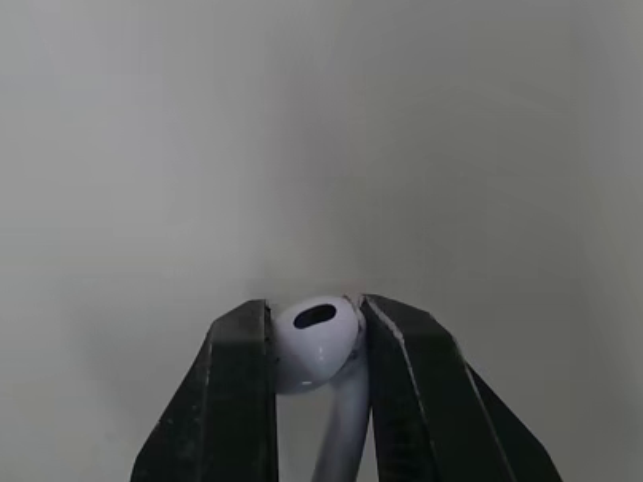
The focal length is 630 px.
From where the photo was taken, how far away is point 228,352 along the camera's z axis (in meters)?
0.076

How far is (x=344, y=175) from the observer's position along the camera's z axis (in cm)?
10.5

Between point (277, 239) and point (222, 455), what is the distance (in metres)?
0.049

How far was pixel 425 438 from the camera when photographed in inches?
2.61

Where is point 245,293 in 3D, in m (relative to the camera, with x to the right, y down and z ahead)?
(-0.014, 0.009, 0.109)

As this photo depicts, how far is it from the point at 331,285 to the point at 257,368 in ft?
0.126

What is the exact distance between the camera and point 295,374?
0.090m

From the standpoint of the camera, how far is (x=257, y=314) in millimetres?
83

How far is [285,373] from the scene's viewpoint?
9.0 centimetres

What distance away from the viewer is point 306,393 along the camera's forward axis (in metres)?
0.099

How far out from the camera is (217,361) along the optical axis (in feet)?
0.242

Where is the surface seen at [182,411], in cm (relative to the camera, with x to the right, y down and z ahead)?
(-1.6, 2.0, 7.0)

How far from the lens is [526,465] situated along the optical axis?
67 millimetres

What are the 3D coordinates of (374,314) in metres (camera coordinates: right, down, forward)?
(0.007, 0.010, 0.089)
